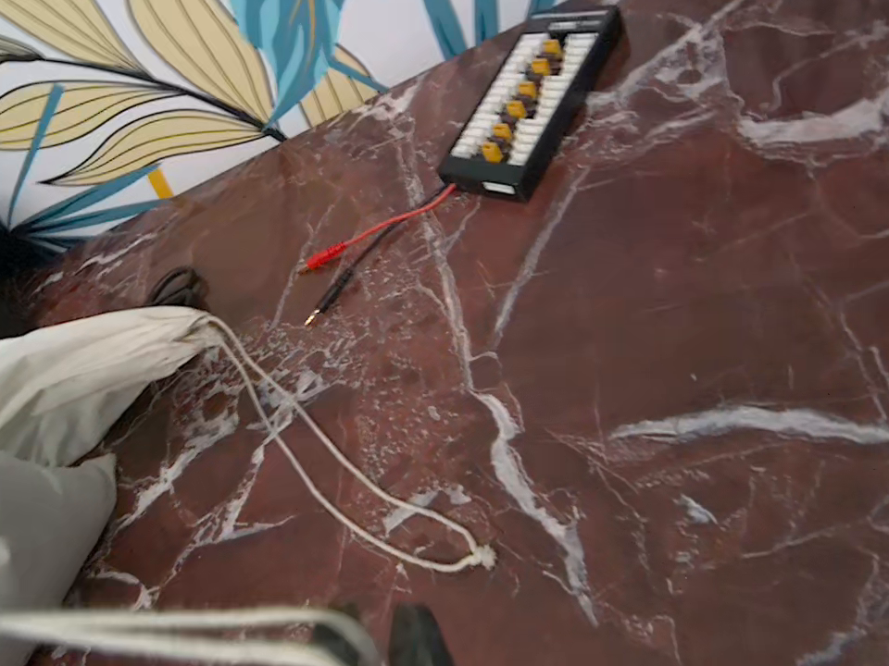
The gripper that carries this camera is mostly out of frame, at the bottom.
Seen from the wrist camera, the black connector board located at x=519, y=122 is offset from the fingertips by ninety-three millimetres to the right.
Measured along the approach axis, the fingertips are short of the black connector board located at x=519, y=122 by three hundred forty-six millimetres.
